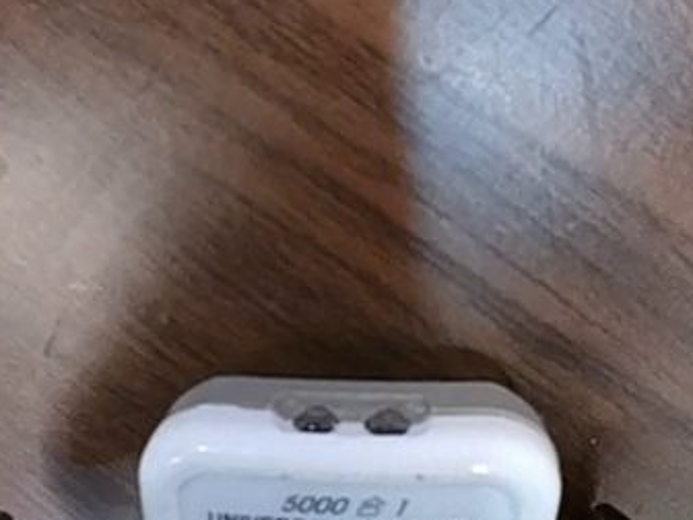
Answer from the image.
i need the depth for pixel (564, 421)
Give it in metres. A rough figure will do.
0.10 m
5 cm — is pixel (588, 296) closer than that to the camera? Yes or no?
no
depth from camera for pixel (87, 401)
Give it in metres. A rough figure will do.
0.10 m
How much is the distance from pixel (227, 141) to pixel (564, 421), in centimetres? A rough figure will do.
6 cm
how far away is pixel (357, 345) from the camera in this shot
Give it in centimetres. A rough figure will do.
9 cm
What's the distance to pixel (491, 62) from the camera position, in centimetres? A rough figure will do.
8 cm
